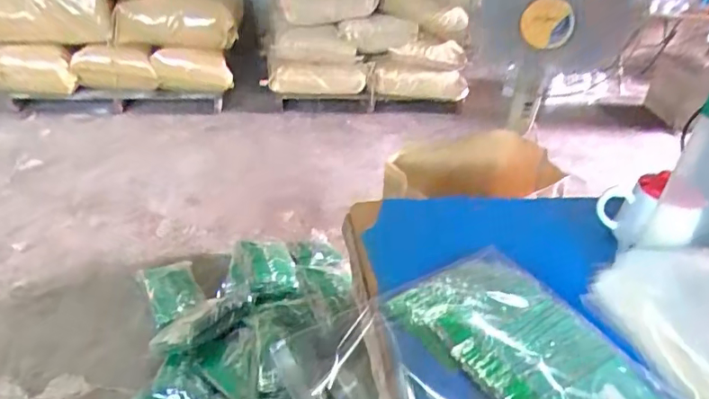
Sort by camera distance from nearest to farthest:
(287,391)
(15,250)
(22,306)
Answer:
(287,391)
(22,306)
(15,250)

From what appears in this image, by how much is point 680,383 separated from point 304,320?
88.1 cm

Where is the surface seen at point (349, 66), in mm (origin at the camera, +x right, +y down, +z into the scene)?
(-23, -618, 2413)

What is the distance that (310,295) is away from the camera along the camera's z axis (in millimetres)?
1288

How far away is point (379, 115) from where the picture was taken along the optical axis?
7.653ft

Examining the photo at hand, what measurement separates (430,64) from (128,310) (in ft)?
5.016

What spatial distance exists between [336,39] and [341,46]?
36mm

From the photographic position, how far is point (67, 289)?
1.526 meters

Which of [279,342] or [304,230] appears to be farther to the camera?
[304,230]

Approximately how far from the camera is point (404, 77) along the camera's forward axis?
2.259 metres

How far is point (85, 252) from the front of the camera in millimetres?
1780

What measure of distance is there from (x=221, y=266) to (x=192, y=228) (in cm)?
19.4

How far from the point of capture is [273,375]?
45.53 inches

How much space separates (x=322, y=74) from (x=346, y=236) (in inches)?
80.31

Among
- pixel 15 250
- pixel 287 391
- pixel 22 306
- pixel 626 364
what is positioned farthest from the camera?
pixel 15 250

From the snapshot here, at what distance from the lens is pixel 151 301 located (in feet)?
5.056

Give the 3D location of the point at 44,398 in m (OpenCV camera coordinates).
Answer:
(-0.770, 0.495, 1.289)

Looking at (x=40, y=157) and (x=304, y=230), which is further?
(x=40, y=157)

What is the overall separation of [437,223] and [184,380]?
81.4 cm

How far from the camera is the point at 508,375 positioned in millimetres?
494

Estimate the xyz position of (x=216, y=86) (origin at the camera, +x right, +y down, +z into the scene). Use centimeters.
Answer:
(-73.8, -60.3, 277.0)

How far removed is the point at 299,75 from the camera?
8.778 ft
